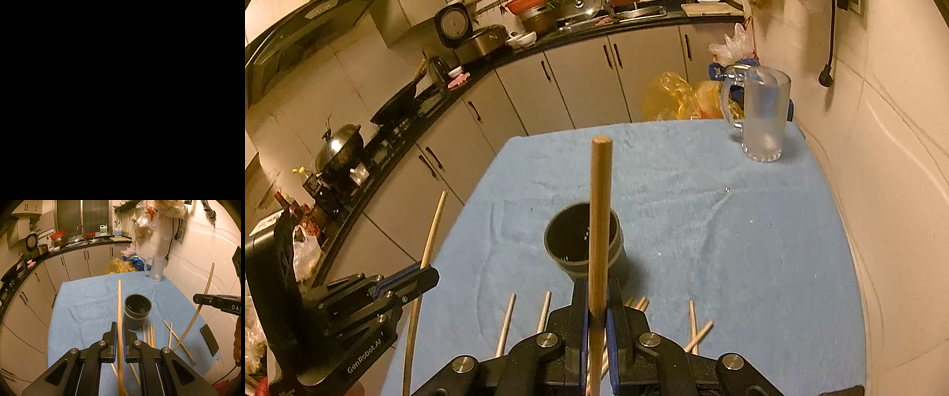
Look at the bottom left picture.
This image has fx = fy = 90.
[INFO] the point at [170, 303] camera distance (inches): 16
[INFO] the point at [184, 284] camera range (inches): 22
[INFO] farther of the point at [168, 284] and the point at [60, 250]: point at [60, 250]
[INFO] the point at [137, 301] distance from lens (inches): 12
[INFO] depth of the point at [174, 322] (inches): 13
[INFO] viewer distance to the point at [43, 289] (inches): 39
